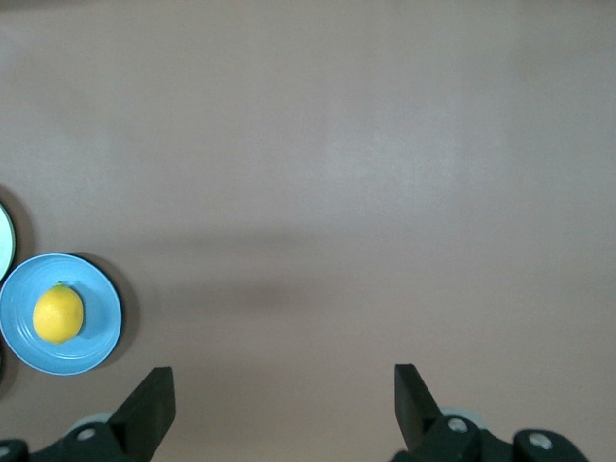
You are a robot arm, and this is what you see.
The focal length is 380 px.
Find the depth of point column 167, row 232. Roughly 23.6 inches.
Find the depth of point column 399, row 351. Roughly 23.8 inches.
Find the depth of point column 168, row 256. Roughly 23.8 inches.
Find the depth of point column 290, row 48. Roughly 22.4 inches.
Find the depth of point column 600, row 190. Roughly 22.4 inches.
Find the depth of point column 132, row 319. Roughly 24.2 inches.
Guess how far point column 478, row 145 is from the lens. Roughly 22.4 inches.
